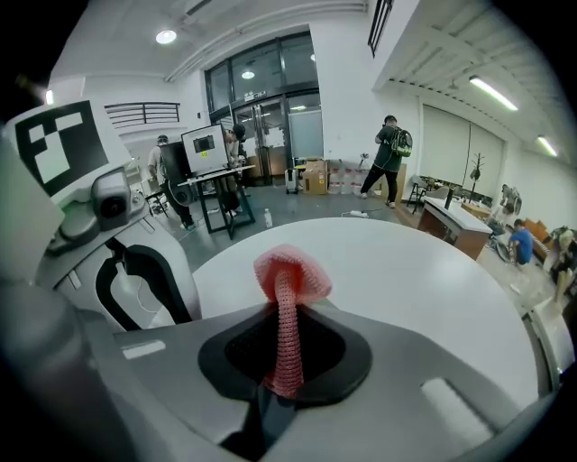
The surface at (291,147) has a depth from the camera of 3.41 meters.
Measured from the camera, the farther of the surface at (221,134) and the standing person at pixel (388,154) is the standing person at pixel (388,154).
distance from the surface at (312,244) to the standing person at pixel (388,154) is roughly 2.71 meters
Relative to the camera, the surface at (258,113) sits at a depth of 3.06 meters.
